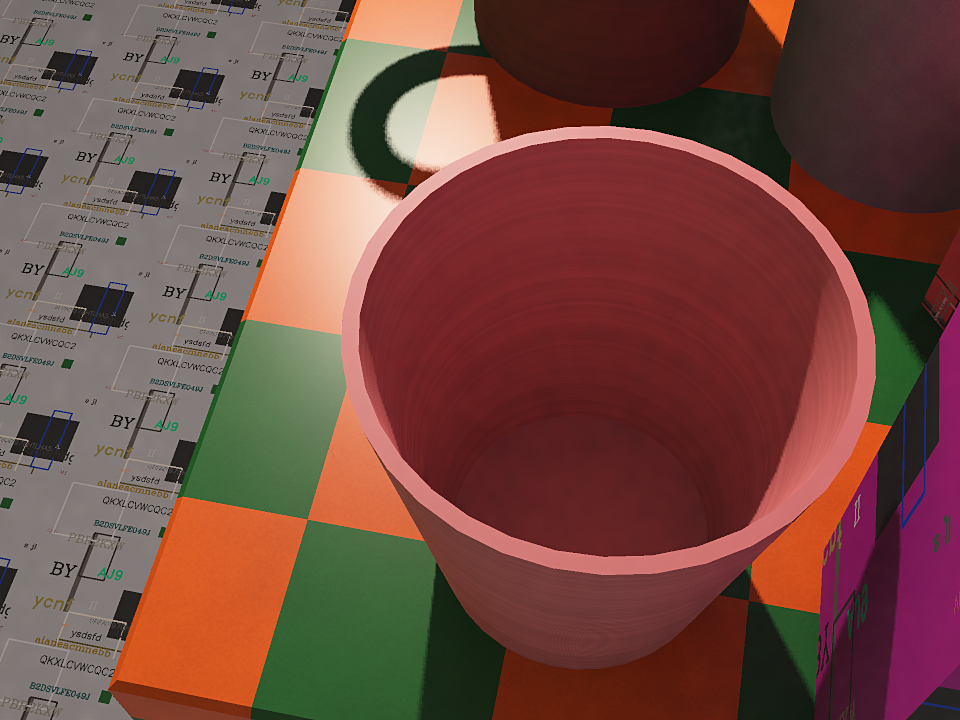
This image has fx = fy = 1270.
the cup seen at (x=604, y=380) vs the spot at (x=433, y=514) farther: the cup seen at (x=604, y=380)
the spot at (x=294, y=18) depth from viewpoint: 1607 millimeters
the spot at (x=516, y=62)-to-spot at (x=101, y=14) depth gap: 1253 millimeters
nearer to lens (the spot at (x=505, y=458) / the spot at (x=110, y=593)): the spot at (x=505, y=458)
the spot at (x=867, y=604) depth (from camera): 235 millimeters
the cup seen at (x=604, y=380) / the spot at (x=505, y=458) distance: 30 millimeters
